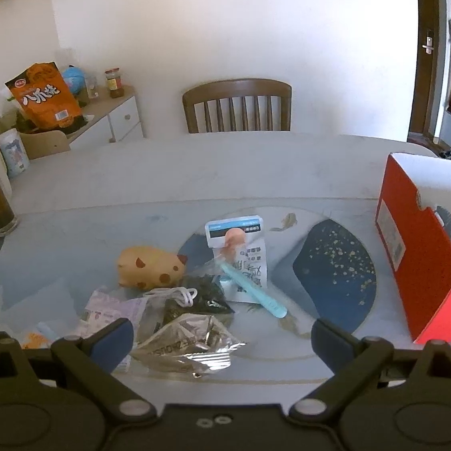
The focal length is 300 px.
<question>Width of the silver foil packet please.</question>
<answer>0.057 meters</answer>
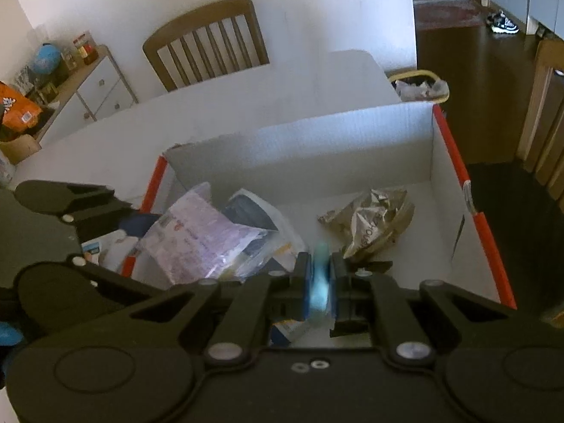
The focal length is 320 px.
<question>Width of the brown wrapper please.</question>
<answer>0.051 meters</answer>
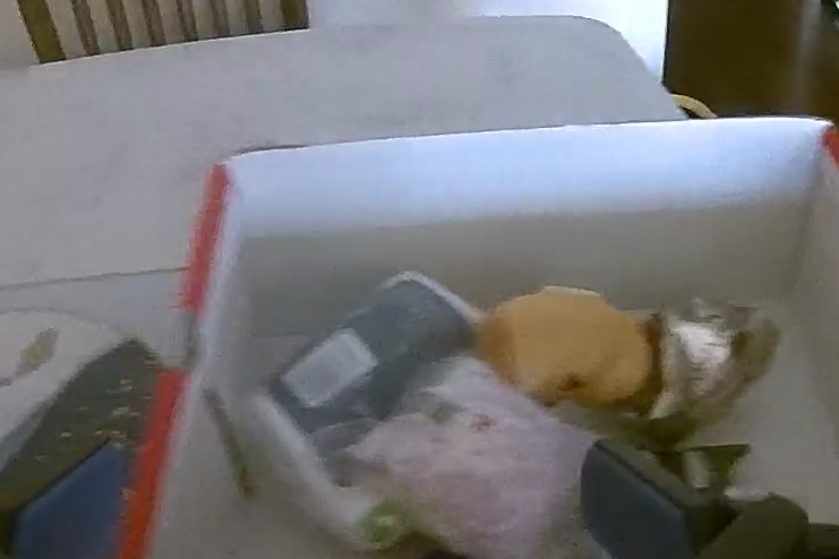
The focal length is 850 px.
<question>Width of the yellow bun at x=553, y=346 please.</question>
<answer>0.043 meters</answer>
